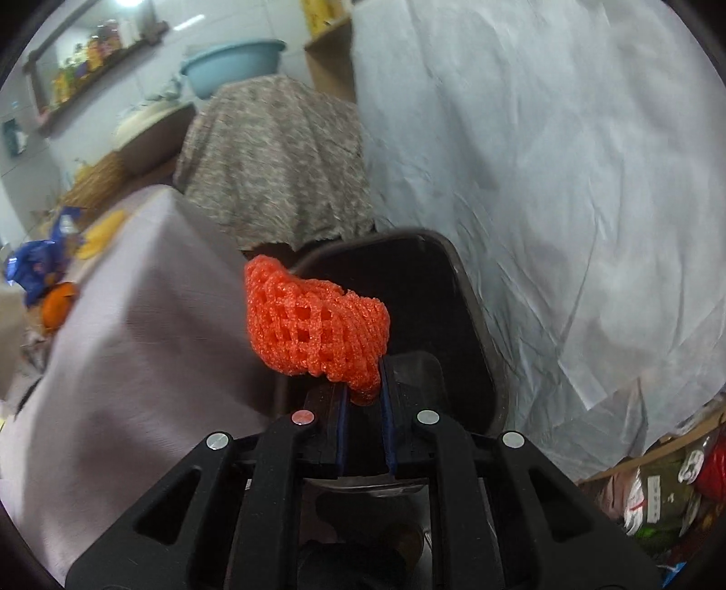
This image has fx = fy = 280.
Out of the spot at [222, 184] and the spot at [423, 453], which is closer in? The spot at [423, 453] sits closer.
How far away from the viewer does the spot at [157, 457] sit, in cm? It's roughly 11cm from the lens.
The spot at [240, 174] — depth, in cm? 68cm, roughly.
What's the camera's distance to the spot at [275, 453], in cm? About 6cm.
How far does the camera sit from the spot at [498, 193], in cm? Depth: 25cm.
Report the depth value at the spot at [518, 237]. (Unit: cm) The depth is 24cm.
